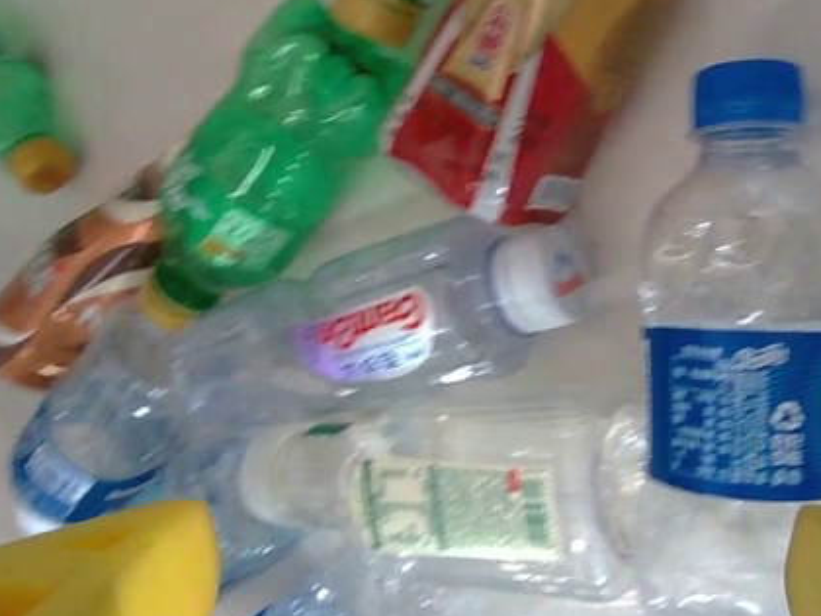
> Left or right of the gripper: the blue-capped bottle @ [745, 296]? Tell me briefly.
Right, that's it.
> Does the direction the gripper faces take it within 2 cm of the white cap @ [542, 274]? (yes/no)
No.
> Find the distance between the green-white label @ [421, 509] and the camera. Tell me briefly.
Maybe 23.7 cm.
> Would a 6.4 cm advance of the TCP along its approach vector fall short of the white label @ [376, 339]? (yes/no)
Yes.
